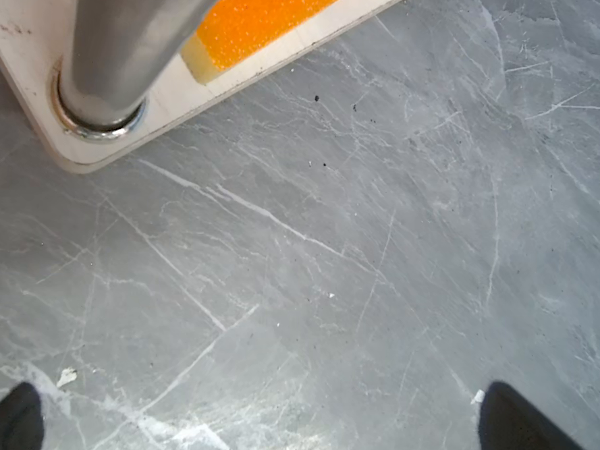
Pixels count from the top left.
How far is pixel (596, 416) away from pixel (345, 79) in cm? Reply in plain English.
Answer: About 31.3 cm.
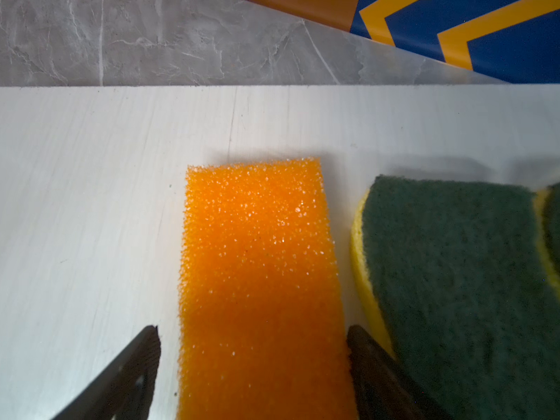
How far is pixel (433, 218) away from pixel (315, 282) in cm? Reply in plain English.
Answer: About 5.7 cm.
